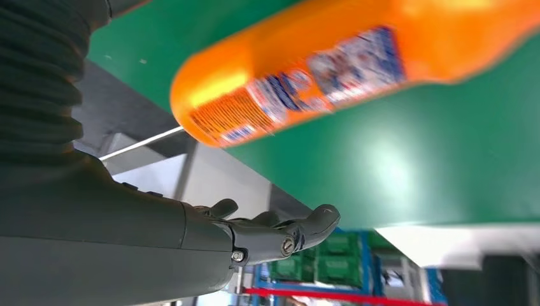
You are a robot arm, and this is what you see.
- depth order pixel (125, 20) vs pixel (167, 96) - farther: pixel (167, 96)
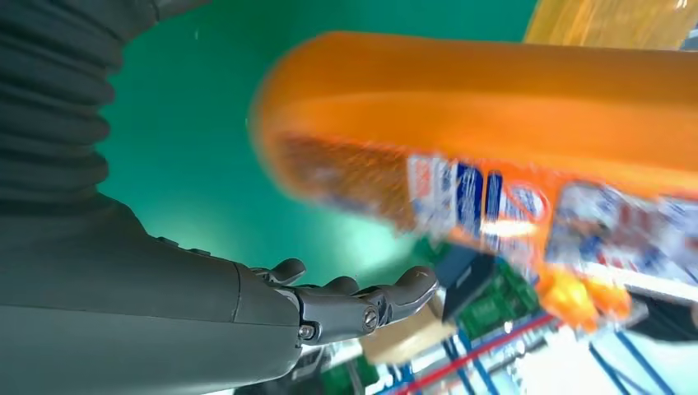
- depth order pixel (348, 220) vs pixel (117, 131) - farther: pixel (348, 220)
